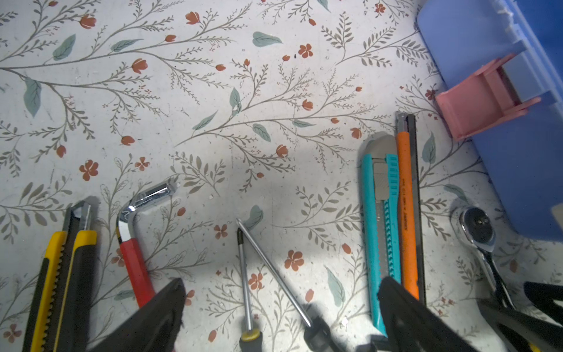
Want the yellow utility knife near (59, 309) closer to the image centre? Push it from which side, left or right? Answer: Left.
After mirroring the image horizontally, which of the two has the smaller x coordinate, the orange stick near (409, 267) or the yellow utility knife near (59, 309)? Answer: The orange stick.
